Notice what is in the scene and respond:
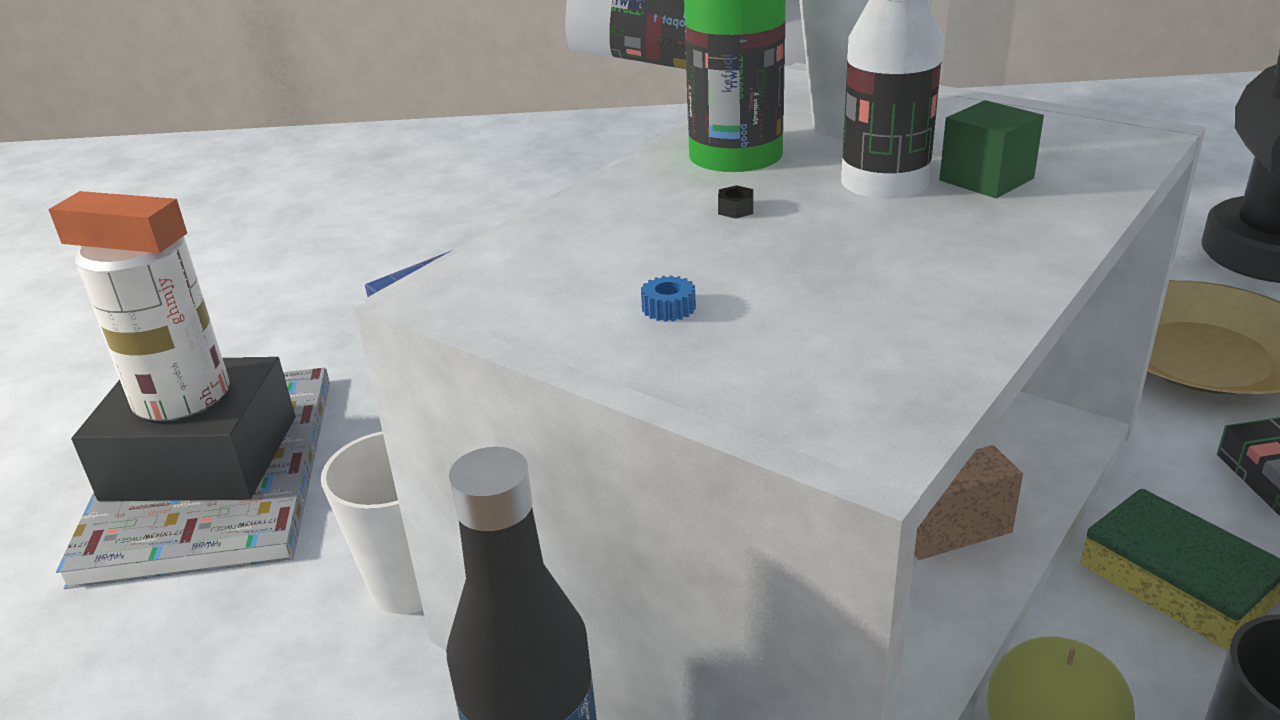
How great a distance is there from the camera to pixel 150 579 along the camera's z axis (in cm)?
70.2

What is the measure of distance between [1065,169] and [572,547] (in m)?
0.357

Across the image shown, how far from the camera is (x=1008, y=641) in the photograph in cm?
61.3

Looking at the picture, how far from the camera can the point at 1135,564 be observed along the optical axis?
63.3cm

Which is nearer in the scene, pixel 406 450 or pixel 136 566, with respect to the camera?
pixel 406 450

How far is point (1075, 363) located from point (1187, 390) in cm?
12.2

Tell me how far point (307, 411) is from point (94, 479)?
0.511ft

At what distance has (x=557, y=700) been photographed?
0.440 meters

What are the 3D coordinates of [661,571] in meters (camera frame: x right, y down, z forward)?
(0.009, 0.093, 0.468)

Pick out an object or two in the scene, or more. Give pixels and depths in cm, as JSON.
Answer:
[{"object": "nut", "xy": [735, 201], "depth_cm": 57.6}, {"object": "box", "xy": [972, 505], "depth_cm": 64.7}]

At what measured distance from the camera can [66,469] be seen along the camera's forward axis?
80.9 cm

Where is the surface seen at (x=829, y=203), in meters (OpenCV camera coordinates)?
(0.105, -0.087, 0.592)

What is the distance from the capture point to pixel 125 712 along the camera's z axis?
2.002ft

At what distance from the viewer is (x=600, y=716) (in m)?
0.561

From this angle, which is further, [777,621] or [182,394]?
[182,394]

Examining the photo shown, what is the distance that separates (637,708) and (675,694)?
0.118 feet

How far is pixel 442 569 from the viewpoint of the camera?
591mm
